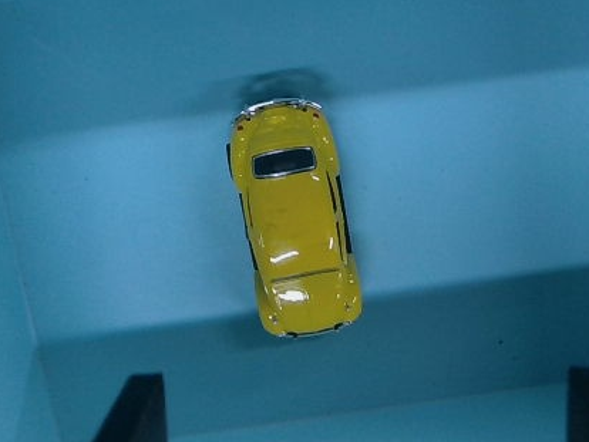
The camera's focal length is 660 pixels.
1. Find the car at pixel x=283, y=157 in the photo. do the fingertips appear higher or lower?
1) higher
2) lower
2
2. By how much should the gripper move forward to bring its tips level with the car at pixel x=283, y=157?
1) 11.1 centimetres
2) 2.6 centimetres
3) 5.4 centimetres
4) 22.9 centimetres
1
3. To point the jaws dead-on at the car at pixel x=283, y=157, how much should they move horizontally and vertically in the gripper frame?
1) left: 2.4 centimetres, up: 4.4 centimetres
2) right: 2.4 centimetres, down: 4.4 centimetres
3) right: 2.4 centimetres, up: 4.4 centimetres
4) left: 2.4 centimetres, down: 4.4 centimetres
1
